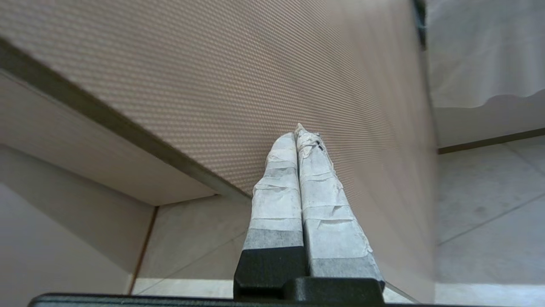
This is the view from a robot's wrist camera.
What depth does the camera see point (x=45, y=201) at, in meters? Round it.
approx. 1.06 meters

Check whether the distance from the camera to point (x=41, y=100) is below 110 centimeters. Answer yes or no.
yes

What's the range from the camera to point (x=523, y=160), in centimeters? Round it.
approx. 71 centimeters

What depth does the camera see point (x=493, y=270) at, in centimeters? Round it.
approx. 63 centimeters

